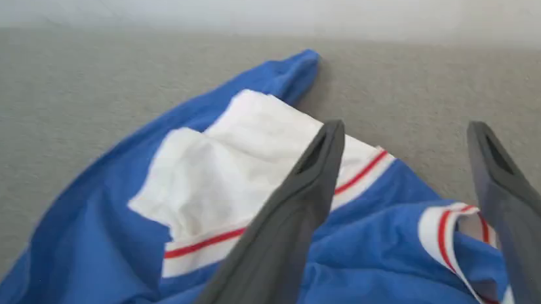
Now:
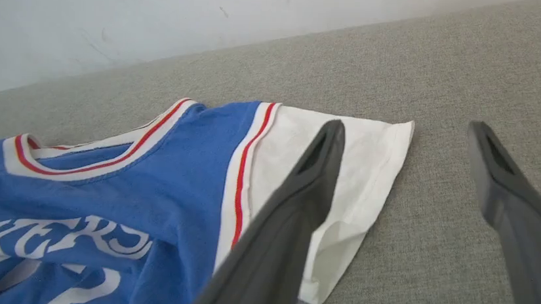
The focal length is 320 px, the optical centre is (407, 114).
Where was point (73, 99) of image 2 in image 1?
[75, 65]
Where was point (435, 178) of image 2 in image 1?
hidden
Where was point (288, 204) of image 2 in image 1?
on the gripper
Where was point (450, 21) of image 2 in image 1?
[466, 59]
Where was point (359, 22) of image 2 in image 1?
[375, 31]
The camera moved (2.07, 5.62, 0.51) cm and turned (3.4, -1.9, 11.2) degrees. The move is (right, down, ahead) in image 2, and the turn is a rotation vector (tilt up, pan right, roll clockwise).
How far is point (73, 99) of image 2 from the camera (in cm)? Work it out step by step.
Same point in image 1: (75, 65)
Lens distortion: too large to triangulate
Depth by eye ≈ 35.7 cm
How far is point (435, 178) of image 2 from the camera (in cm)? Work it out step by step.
Same point in image 1: hidden, so can't triangulate
Depth by eye ≈ 23.1 cm
